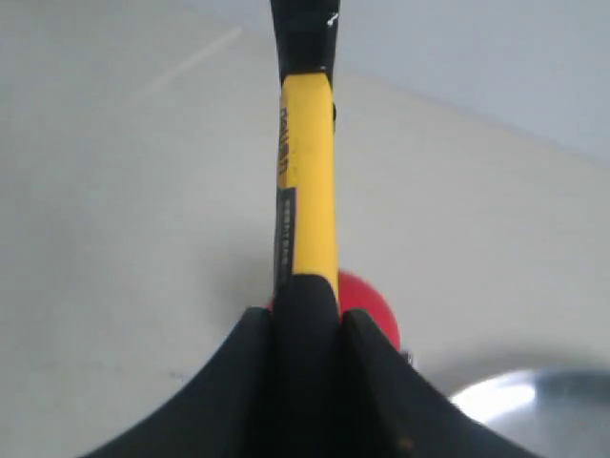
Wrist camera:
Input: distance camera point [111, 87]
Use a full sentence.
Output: From where the picture was taken, point [111, 87] is about 66.7 centimeters away.
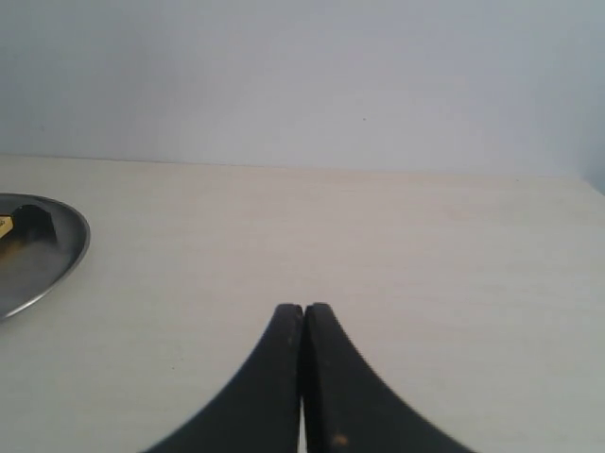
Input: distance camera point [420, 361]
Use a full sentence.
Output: From where the picture was taken, point [420, 361] is about 37.4 centimeters away.
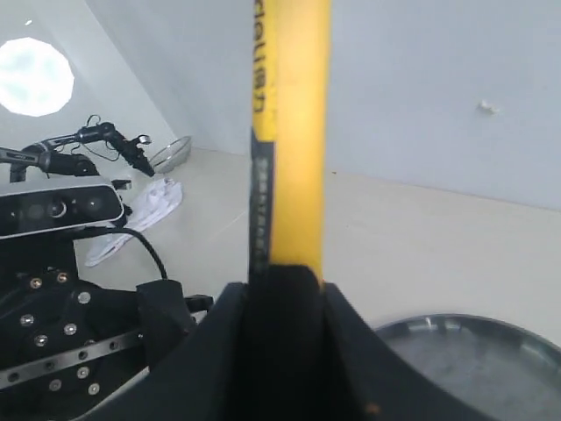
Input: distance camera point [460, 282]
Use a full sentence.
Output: From where the picture was taken, point [460, 282] is about 44.2 centimeters away.
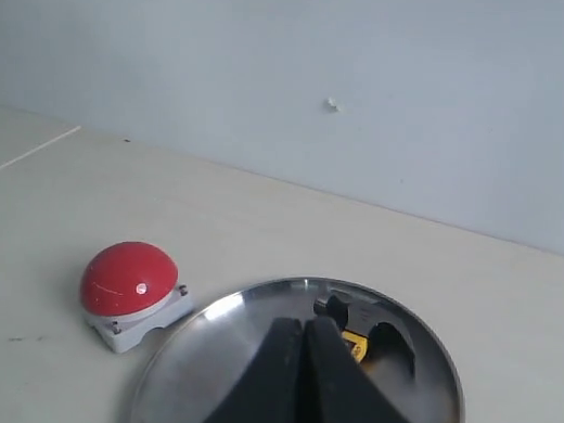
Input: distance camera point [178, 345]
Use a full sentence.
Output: From where the picture was taken, point [178, 345] is about 48.9 centimeters away.
